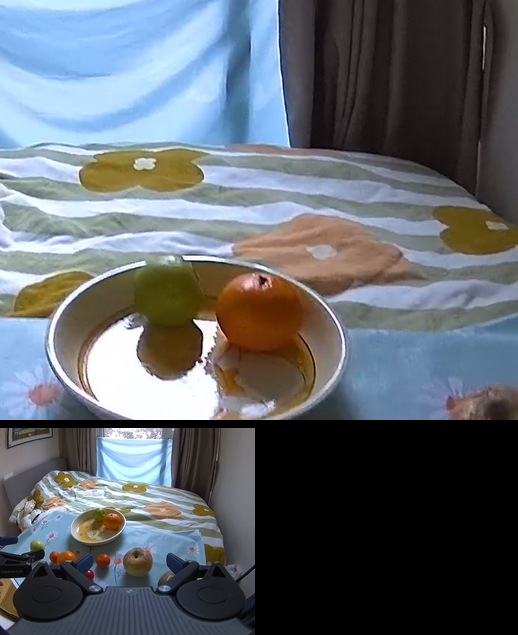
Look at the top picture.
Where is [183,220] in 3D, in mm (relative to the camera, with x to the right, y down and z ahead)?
(-136, 19, 1060)

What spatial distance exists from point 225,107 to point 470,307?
1076mm

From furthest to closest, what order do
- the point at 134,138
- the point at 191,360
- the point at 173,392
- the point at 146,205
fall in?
the point at 134,138
the point at 146,205
the point at 191,360
the point at 173,392

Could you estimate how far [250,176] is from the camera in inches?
49.33

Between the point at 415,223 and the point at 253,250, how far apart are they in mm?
376

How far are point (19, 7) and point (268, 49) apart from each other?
72.3 cm

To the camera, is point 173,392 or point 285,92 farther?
point 285,92

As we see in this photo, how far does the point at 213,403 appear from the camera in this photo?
0.356 m

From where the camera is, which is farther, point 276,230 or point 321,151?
point 321,151

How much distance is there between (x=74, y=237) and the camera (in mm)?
995

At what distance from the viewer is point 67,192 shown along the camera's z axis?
1.148m

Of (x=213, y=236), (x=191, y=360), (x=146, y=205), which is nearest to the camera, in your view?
(x=191, y=360)

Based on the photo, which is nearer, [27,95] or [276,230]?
[276,230]

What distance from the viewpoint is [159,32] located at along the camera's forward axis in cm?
163.8

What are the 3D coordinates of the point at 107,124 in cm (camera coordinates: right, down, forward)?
(-42.8, -26.0, 169.0)

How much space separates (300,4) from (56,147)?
2.430 ft

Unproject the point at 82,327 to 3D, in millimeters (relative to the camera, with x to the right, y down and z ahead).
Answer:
(-127, 83, 403)

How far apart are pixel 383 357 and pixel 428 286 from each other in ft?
1.649

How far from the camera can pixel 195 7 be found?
163.1 cm

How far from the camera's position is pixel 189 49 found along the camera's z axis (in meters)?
1.670

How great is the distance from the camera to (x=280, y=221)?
3.573ft

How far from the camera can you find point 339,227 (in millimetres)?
1044

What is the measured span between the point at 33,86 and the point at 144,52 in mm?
338
